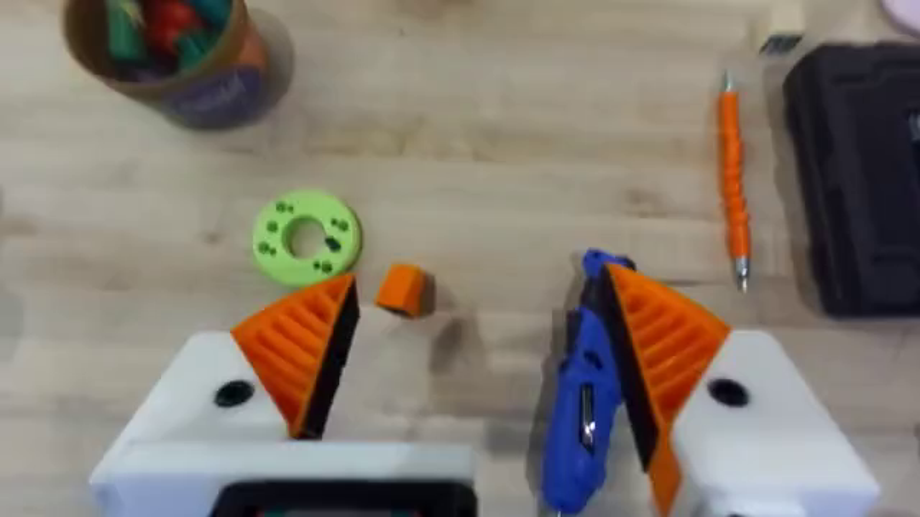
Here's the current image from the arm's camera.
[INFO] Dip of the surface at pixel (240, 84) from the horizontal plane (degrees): 82
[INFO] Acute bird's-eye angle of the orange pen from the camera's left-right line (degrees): 87
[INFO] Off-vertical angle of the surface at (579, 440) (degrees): 85
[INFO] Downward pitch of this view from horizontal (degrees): 78
